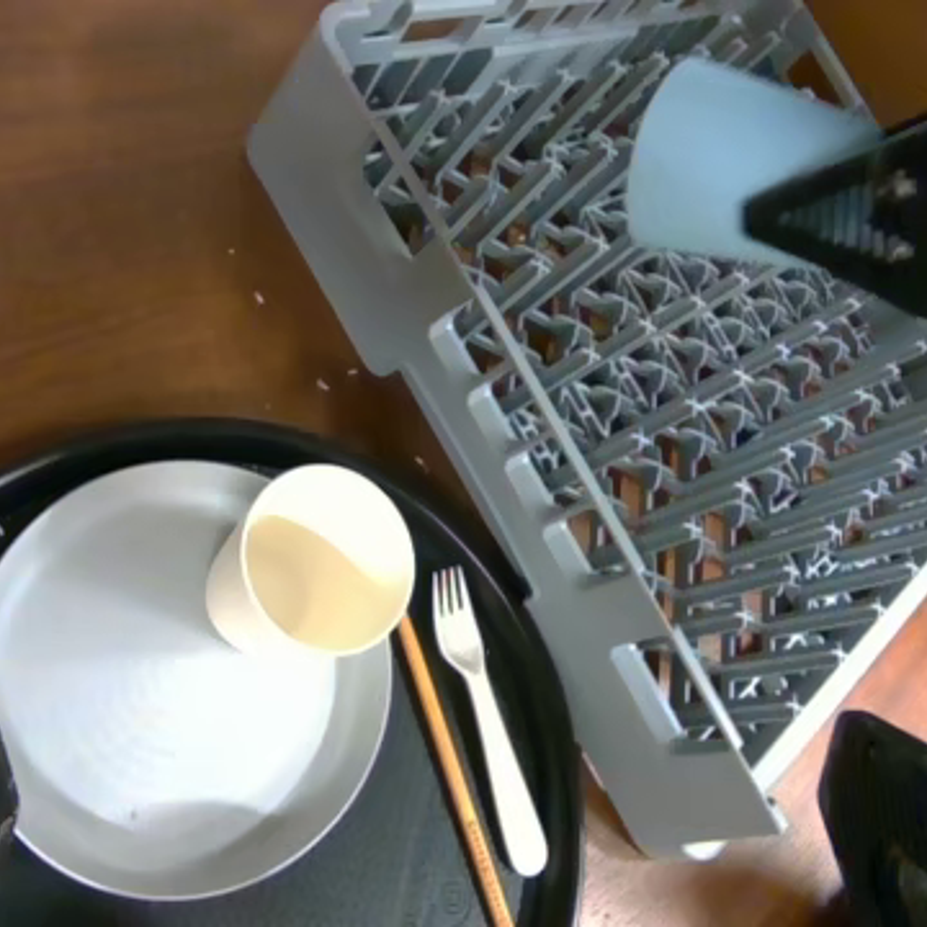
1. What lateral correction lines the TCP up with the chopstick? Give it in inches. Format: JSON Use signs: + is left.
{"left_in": -0.9}
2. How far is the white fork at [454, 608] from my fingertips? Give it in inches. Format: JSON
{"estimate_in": 14.0}
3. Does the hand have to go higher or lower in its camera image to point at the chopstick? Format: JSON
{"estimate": "down"}
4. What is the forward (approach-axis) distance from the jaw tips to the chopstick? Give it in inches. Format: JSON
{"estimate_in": 8.8}
